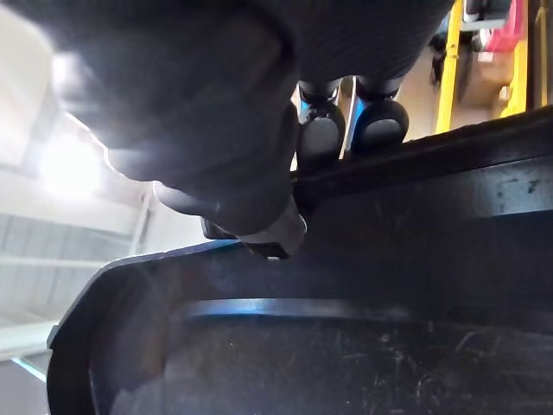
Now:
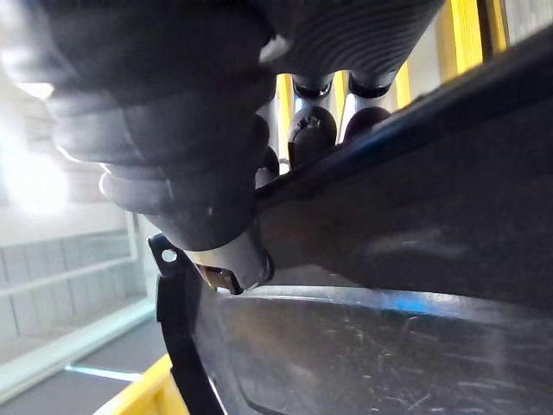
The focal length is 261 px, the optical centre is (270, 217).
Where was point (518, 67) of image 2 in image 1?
on the gripper
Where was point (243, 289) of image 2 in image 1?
on the gripper
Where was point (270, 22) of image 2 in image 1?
on the gripper
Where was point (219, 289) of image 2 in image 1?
on the gripper
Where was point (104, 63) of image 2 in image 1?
on the gripper
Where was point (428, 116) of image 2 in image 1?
on the gripper
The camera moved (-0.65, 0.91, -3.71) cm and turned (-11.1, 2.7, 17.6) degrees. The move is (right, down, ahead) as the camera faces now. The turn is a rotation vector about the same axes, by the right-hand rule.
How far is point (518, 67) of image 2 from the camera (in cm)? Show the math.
Same point in image 1: it moves with the camera, so can't triangulate
Depth ≈ 5.3 cm
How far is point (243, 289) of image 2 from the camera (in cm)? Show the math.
Same point in image 1: it moves with the camera, so can't triangulate
Depth ≈ 9.7 cm
